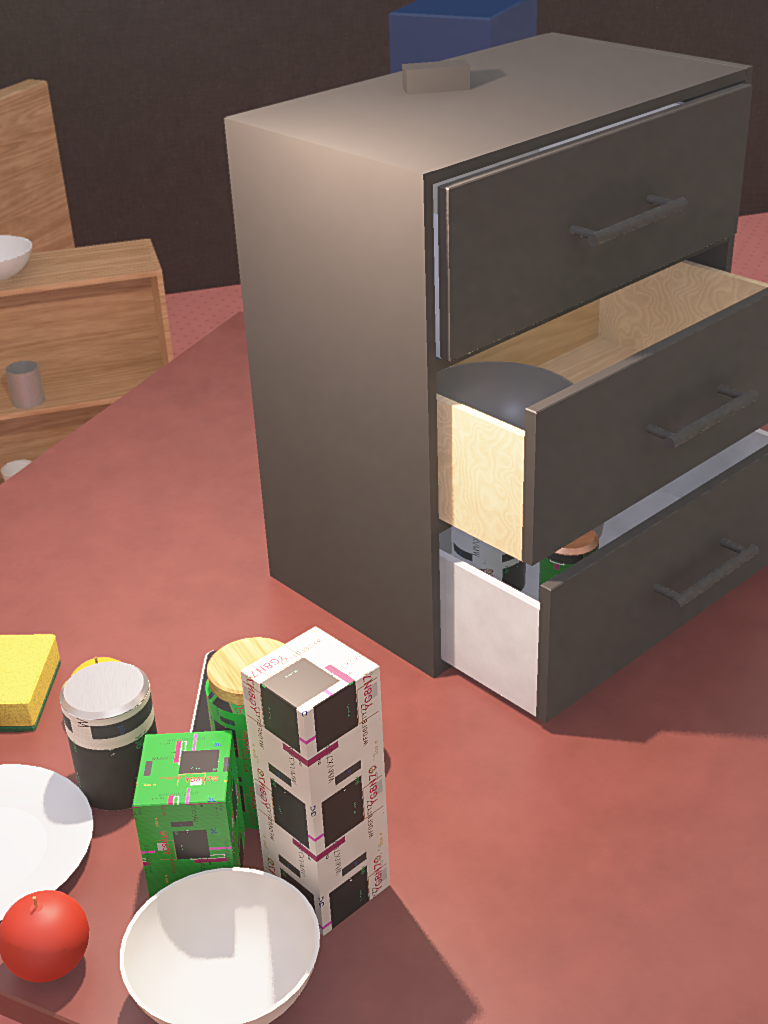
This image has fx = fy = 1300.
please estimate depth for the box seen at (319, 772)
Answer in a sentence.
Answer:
I'd estimate 91.4 cm.
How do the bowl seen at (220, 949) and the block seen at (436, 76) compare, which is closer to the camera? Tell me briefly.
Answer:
The bowl.
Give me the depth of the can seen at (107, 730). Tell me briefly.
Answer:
106.4 cm.
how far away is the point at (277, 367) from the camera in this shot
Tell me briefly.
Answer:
124.5 cm, roughly.
